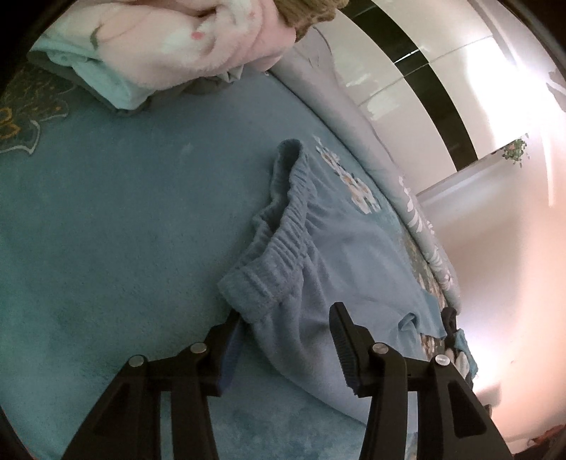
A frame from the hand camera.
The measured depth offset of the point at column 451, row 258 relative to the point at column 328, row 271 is 201 cm.
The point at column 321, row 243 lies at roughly 21 cm from the camera.
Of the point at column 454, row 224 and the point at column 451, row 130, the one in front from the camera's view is the point at column 454, row 224.
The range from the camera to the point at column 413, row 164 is 166 cm.
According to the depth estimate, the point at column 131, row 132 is 11 cm from the camera.
